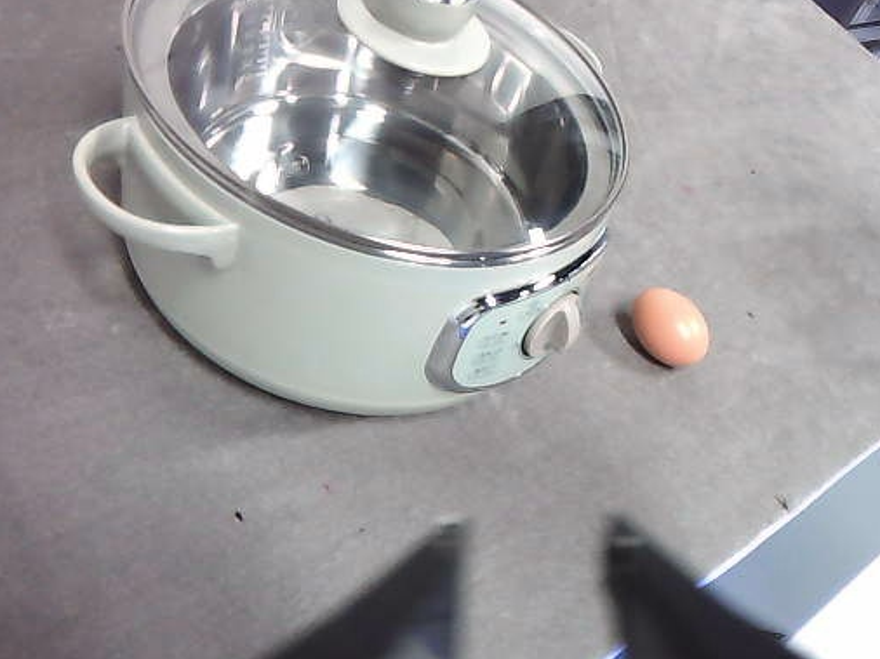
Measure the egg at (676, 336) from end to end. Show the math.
Physical size ≈ 5.7 cm
Opposite edges: (646, 291), (694, 362)
Size in pixels = √((694 − 646)² + (362 − 291)²) = 86 px
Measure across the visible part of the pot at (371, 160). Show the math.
Physical size ≈ 24.1 cm
Opposite edges: (80, 189), (620, 189)
Size in pixels = 620 − 80 = 540 px
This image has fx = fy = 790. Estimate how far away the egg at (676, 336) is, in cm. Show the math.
Distance = focal length × physical size ÷ size in pixels = 790 × 5.7 ÷ 86 = 52.4 cm
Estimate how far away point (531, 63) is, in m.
0.460
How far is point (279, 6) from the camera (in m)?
0.412
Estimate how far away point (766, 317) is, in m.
0.602
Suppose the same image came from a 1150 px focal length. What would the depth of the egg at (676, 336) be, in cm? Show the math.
Distance = focal length × physical size ÷ size in pixels = 1150 × 5.7 ÷ 86 = 76.2 cm
